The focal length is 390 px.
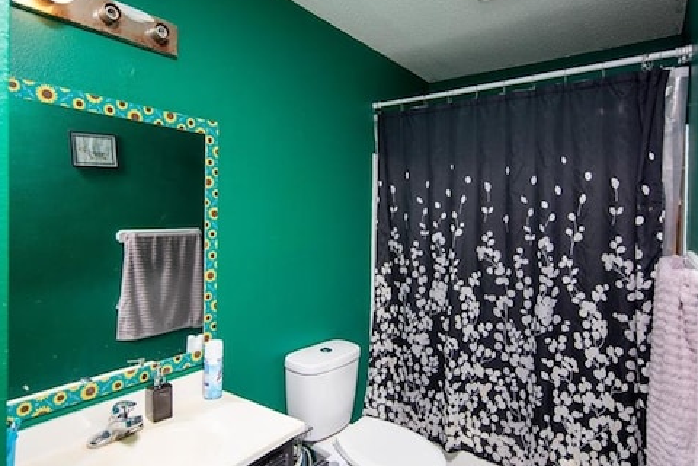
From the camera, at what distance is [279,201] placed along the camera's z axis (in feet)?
5.89

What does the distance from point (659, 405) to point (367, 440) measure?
1131 mm

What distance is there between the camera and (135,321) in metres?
1.33

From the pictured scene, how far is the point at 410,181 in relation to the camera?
228 centimetres

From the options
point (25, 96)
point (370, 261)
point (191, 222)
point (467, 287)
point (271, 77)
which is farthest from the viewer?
point (370, 261)

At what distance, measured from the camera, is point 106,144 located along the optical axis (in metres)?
1.25

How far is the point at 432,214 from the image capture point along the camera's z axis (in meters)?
2.19

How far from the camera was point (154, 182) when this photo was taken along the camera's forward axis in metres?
1.36

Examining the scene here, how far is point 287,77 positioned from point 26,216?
114 cm

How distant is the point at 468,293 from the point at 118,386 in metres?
1.56

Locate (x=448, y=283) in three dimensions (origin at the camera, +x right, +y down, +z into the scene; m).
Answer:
(0.54, 0.27, 2.13)

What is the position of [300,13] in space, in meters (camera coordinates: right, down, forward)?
(-0.23, -1.05, 1.86)

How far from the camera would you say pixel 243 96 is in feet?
5.35

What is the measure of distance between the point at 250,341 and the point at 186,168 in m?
0.75

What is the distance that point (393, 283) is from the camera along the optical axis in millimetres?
2344

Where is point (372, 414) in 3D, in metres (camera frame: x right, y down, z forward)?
(0.14, 1.04, 2.31)

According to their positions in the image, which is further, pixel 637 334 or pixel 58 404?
pixel 637 334

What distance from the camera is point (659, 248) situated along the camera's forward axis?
62.4 inches

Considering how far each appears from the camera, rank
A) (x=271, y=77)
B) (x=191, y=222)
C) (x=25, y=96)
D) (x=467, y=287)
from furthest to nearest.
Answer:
(x=467, y=287) > (x=271, y=77) > (x=191, y=222) > (x=25, y=96)

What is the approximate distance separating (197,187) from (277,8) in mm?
915

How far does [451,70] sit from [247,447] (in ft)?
7.92

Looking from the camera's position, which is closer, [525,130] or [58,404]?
[58,404]
